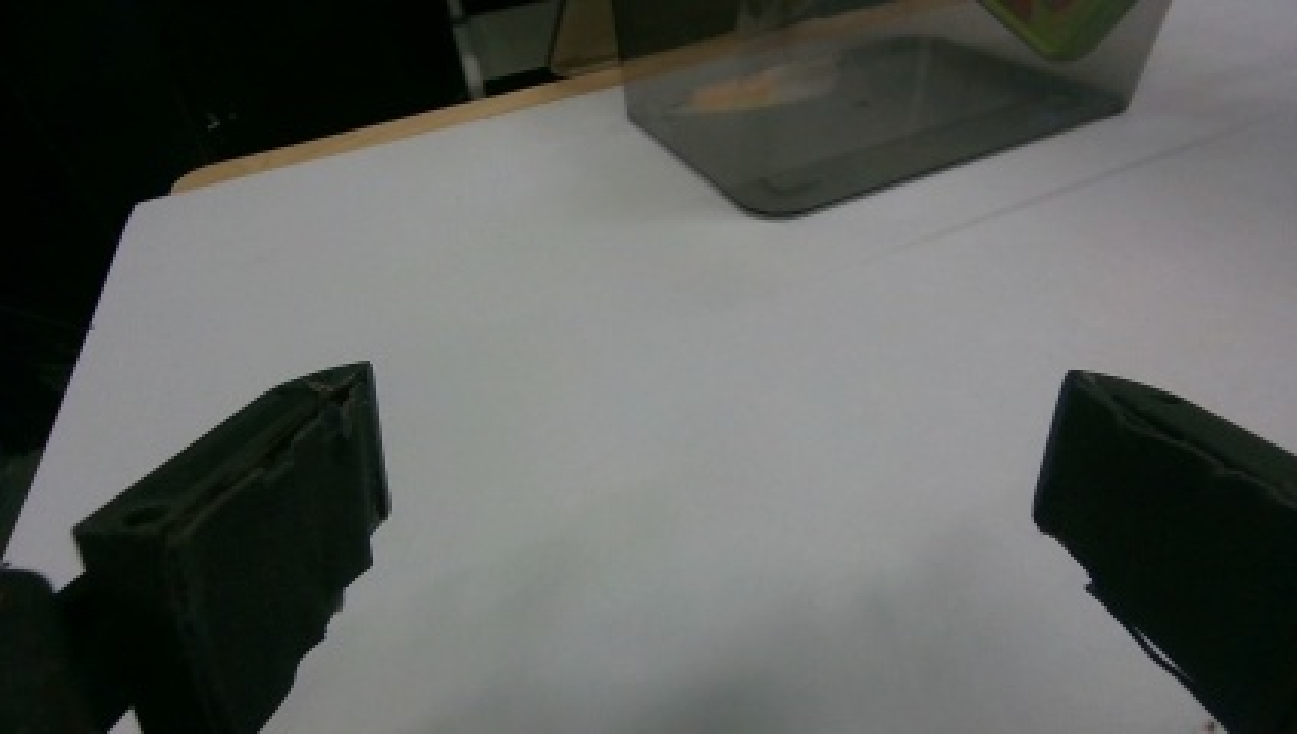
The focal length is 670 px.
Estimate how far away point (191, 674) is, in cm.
5.8
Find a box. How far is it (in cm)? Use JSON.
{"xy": [818, 99], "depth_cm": 25.6}
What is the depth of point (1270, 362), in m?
0.20
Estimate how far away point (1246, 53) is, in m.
0.37
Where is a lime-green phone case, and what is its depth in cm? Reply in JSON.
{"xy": [1066, 38], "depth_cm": 28.9}
